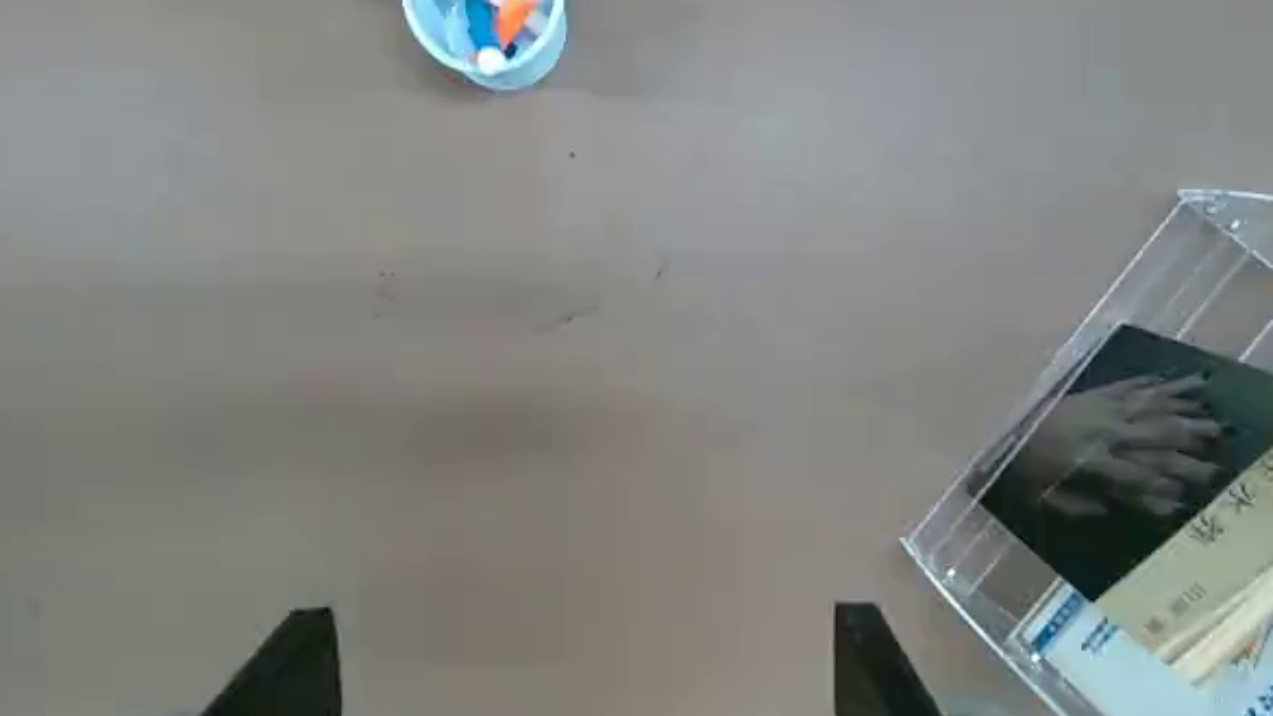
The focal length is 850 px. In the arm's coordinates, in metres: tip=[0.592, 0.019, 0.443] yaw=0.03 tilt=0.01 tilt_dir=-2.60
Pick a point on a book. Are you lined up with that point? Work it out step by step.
Book: pixel (1167, 479)
Where the gripper would land: (634, 318)
Gap right in the image ≈ 0.302 m
Gap up in the image ≈ -0.079 m
Image right, in the arm's axes = (cos(yaw), sin(yaw)) = (cos(0.03), sin(0.03)) = (1.000, 0.030)
Image up, in the arm's axes = (-sin(yaw), cos(yaw)) = (-0.030, 1.000)
Move = gap right · image right + gap up · image up = 0.302 · (1.000, 0.030) + (-0.079) · (-0.030, 1.000) = (0.304, -0.070) m
Target = tip + move = (0.592, 0.019) + (0.304, -0.070) = (0.896, -0.051) m
Length of the move = √(0.304² + (-0.070)²) = 0.312 m
Lined up (within 0.02 m)? 0.312 ≥ 0.02, so no
